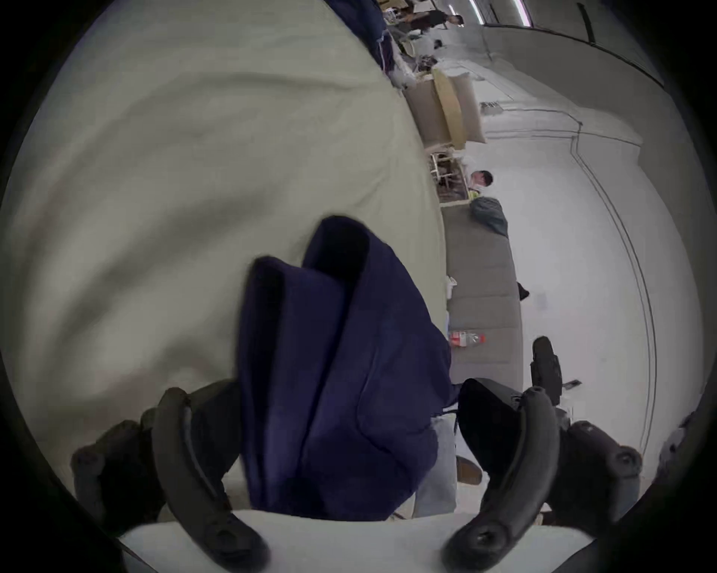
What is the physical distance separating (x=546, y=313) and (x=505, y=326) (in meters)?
1.521

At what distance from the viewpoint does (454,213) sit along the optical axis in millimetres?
1157

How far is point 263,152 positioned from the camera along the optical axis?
10.3 centimetres

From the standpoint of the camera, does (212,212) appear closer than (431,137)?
Yes

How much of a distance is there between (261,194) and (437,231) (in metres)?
0.883

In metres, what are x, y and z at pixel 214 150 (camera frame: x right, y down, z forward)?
(-0.072, -0.068, 0.076)

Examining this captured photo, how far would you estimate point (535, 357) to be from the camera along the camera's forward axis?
0.853 feet

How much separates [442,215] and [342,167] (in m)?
1.187

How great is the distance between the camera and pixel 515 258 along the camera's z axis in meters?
2.032

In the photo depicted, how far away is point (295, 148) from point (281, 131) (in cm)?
1.7

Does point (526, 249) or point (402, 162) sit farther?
point (526, 249)

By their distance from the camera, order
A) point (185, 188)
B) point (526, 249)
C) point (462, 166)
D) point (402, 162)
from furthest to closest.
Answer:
point (462, 166) > point (526, 249) > point (402, 162) > point (185, 188)

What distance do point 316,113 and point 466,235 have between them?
1127 mm

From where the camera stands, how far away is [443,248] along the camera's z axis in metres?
1.011

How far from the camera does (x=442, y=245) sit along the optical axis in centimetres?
95.2

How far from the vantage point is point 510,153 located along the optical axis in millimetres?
2615

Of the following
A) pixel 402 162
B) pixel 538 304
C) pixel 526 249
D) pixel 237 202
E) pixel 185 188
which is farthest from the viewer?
pixel 526 249

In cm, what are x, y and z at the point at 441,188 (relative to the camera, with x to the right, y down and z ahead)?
(120.7, -143.5, 273.5)

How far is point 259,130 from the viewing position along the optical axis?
3.86 inches

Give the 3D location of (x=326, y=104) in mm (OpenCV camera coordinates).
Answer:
(-32, -183, 159)

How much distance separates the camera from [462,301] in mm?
949

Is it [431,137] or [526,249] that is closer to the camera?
[431,137]

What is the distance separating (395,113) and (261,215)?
1.710 ft
